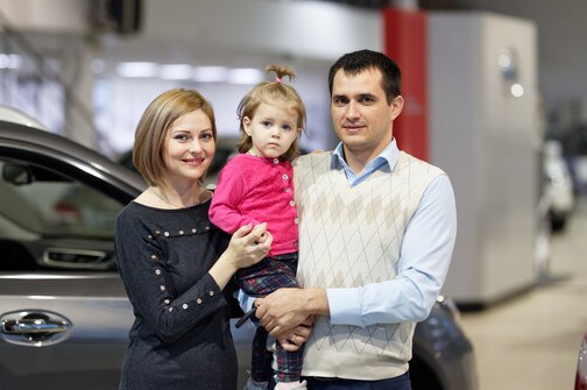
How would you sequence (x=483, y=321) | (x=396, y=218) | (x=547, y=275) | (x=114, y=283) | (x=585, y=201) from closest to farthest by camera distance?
(x=396, y=218), (x=114, y=283), (x=483, y=321), (x=547, y=275), (x=585, y=201)

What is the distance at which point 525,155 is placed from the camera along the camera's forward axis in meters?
11.5

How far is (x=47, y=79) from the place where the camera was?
1466 centimetres

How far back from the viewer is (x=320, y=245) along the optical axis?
2.88 m

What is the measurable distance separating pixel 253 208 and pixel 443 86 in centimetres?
754

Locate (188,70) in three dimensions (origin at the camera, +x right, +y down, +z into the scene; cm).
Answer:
(-203, -241, 2320)

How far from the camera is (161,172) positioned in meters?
2.87

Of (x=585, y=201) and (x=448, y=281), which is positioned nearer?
(x=448, y=281)

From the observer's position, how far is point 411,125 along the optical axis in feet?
33.2

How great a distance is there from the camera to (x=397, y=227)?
9.29ft

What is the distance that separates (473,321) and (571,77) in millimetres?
22202

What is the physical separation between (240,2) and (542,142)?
8216 mm

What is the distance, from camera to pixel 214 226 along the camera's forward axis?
291cm

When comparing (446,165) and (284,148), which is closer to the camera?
(284,148)

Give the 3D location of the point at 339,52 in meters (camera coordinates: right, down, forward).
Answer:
(0.85, -2.62, 22.18)

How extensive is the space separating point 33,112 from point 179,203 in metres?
13.9

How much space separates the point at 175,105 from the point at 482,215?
25.4ft

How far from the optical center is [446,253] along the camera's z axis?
2851 millimetres

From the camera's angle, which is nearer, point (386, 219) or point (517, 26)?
point (386, 219)

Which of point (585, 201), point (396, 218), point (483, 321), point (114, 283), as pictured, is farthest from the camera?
point (585, 201)

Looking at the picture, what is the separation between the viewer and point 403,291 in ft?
9.08

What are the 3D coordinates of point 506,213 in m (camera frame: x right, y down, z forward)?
(1.93, 0.17, 10.93)

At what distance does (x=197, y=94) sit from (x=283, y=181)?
0.30 metres
